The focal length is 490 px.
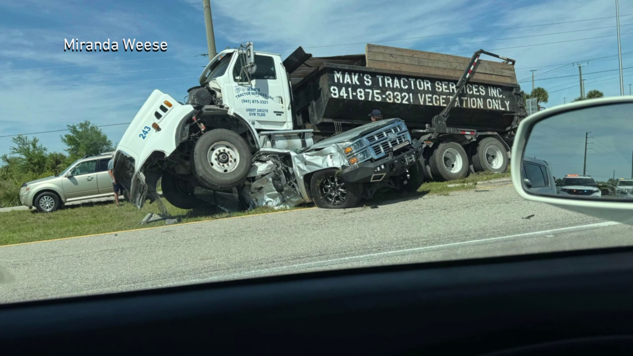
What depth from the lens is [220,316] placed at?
1.75 m

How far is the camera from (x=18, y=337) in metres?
1.65

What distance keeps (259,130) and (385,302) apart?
8.92m

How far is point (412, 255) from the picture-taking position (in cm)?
521

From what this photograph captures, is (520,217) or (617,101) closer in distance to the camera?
(617,101)

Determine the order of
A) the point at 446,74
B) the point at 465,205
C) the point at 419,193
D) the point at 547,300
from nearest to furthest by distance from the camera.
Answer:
the point at 547,300 → the point at 465,205 → the point at 419,193 → the point at 446,74

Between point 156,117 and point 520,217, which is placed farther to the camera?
point 156,117

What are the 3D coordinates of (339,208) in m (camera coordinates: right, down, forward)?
(0.42, 0.57, 9.08)

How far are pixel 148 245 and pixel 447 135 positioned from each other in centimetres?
827

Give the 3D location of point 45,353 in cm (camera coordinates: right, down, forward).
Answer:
(-89, 57, 159)

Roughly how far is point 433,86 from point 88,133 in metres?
36.7

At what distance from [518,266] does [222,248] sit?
5130 mm

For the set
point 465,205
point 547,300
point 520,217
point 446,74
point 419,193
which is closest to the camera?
point 547,300

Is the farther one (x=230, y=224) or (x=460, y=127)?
(x=460, y=127)

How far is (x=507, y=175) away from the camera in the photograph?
41.8ft

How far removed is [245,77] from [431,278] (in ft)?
29.0

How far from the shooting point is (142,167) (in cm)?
909

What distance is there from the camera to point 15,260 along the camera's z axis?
279 inches

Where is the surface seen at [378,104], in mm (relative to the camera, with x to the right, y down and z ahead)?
(1409, -1678, 11133)

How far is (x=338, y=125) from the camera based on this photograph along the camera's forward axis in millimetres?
10969

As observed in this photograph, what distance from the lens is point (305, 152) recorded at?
30.6ft

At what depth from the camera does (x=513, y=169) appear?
7.36ft

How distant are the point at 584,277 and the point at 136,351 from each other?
1.66 m
